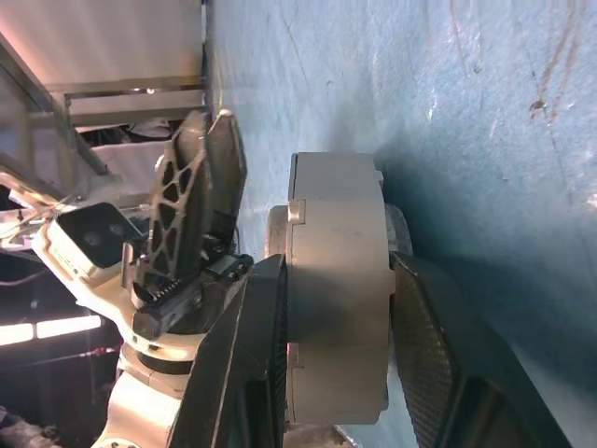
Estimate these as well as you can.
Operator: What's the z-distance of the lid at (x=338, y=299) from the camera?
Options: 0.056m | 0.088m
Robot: 0.088m
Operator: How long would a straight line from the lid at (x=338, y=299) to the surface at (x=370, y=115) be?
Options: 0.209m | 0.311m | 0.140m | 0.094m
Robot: 0.094m
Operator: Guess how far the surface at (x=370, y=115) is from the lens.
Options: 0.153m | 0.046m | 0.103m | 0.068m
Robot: 0.153m
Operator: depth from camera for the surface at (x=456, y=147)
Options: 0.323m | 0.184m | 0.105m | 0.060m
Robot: 0.105m
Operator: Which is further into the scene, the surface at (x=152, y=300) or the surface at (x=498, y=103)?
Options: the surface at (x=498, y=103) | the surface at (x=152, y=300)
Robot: the surface at (x=152, y=300)
